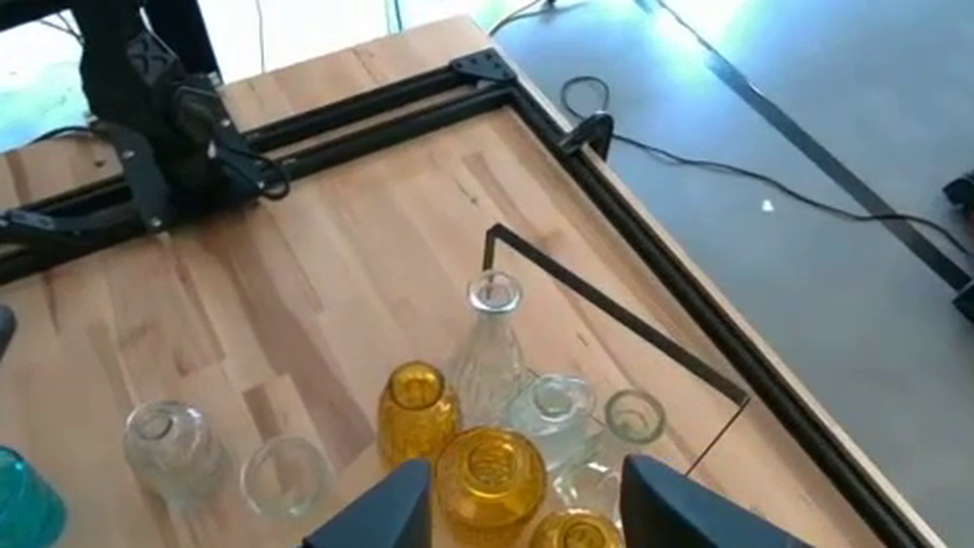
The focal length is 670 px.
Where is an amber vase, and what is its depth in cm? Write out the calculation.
Pixel: (419, 421)
Edges: (377, 415), (458, 415)
Apparent span = 458 - 377 = 81 px
Actual span ~ 5.2 cm
Distance = focal length * actual span / apparent span = 670 * 5.2 / 81 = 43.0 cm
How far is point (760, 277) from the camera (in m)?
1.771
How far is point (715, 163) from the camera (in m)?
1.994
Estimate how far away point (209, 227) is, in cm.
68.9
